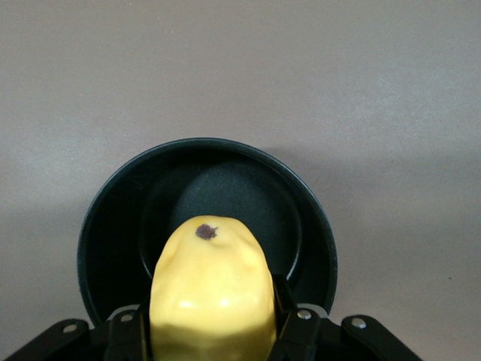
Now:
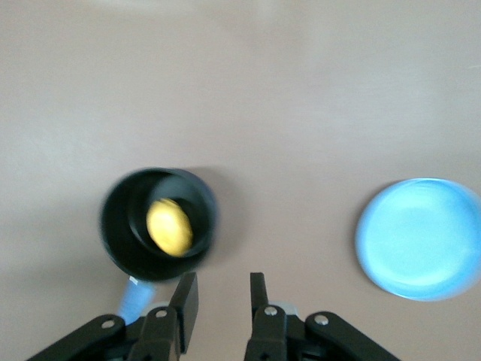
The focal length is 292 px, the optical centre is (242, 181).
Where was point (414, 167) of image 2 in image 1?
out of view
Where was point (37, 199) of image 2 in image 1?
out of view
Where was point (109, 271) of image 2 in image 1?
hidden
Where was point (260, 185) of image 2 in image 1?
[383, 180]
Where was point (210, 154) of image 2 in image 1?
[291, 125]
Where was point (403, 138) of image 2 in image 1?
out of view
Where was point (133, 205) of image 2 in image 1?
[148, 224]
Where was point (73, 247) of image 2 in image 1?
[38, 301]
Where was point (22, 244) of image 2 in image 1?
out of view
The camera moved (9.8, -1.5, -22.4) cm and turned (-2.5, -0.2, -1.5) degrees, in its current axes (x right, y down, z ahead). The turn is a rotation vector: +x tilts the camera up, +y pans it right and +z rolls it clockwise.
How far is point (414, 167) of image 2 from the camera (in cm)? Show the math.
In image 1: out of view, so can't triangulate
Depth: about 46.9 cm
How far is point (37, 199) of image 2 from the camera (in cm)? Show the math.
In image 1: out of view, so can't triangulate
Depth: about 50.8 cm
